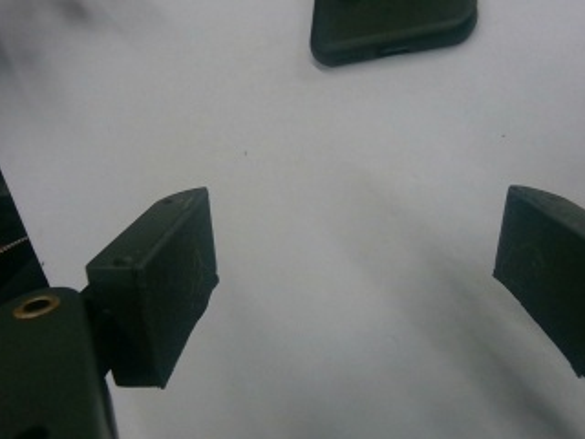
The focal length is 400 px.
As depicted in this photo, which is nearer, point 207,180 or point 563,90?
point 563,90

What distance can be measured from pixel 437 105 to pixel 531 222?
0.09m

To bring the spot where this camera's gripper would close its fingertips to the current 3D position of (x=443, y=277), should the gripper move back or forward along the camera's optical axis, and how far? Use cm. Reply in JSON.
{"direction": "forward", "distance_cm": 2.3}

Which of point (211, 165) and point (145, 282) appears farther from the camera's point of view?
point (211, 165)

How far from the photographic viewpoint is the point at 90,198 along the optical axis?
0.721ft

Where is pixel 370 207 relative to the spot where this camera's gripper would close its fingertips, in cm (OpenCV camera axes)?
(1.2, -1.1, 4.4)

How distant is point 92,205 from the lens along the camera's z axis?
0.22 meters

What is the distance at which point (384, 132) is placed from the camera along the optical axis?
166 millimetres

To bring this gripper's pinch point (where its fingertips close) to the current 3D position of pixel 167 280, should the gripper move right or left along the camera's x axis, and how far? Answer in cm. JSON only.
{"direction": "left", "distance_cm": 4.3}

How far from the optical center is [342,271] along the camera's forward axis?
0.489 ft

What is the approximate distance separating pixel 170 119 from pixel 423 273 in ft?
0.52

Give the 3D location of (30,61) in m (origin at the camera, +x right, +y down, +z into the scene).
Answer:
(-0.192, -0.117, 0.310)

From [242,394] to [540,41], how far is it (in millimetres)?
183

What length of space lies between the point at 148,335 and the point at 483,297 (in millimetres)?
103

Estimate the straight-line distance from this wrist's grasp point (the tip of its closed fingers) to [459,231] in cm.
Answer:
4.9

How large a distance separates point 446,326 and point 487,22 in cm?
13.5

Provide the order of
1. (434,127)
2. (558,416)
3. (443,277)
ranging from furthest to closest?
(434,127)
(443,277)
(558,416)

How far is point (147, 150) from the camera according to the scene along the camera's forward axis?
219 mm

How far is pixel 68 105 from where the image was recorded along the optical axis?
26.5cm

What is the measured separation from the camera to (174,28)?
25.7cm

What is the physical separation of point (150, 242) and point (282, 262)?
0.09m

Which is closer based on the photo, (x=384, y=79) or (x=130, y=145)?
(x=384, y=79)

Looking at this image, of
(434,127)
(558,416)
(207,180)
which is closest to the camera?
(558,416)

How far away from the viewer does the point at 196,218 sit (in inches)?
3.74

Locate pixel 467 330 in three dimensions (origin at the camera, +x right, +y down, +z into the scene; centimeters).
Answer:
(5.7, 3.6, 12.4)

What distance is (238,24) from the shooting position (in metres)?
0.23

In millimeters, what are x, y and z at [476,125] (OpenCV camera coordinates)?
(73, -37, 151)
